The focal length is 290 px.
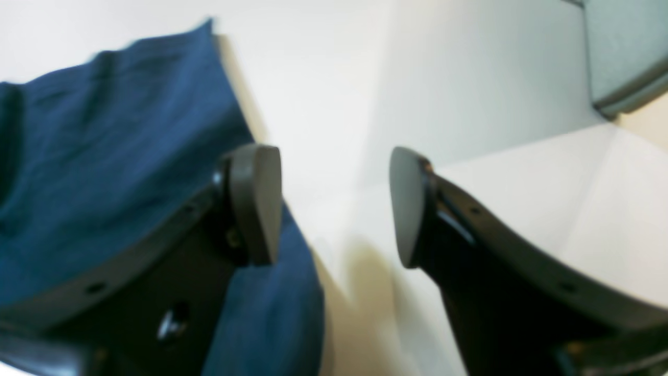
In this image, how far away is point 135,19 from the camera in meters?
0.184

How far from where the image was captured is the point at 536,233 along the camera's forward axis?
17.4 centimetres

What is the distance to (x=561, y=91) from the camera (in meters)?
0.209

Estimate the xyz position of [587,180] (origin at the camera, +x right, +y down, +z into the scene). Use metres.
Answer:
(0.169, -0.005, 0.189)

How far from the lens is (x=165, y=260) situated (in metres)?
0.063

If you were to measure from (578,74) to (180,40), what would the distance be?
28.7 centimetres

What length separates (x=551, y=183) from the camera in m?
0.186

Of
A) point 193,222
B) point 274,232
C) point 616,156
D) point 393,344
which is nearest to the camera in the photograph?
point 193,222

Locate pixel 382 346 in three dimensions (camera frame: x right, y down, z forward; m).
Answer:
(0.025, 0.081, 0.147)

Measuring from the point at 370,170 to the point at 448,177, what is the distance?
0.049 m

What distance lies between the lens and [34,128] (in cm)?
15.9

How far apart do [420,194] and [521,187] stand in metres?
0.135

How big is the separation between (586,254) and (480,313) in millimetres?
160

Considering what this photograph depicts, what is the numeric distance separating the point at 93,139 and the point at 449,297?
7.71 inches

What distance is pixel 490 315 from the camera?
0.214ft

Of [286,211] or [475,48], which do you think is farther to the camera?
[475,48]

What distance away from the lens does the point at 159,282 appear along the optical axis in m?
0.062

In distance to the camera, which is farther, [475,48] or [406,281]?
[475,48]

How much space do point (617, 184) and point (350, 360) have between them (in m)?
0.210

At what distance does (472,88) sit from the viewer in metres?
0.200

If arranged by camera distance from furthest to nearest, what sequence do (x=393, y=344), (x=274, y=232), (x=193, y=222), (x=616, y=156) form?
(x=616, y=156) → (x=393, y=344) → (x=274, y=232) → (x=193, y=222)

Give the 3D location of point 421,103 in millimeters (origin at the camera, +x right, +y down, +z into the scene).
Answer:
(58, -57, 191)

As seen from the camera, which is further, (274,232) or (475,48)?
(475,48)
